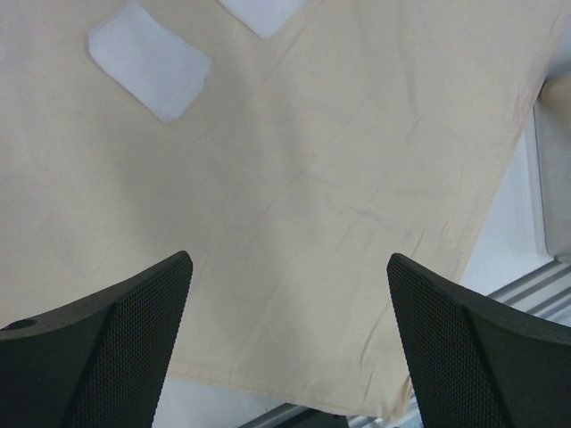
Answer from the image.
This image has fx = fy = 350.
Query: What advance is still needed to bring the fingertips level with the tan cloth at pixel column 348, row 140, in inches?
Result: About 6.8 in, forward only.
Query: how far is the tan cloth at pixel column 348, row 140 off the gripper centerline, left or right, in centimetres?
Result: Just about 5.1 cm to the right.
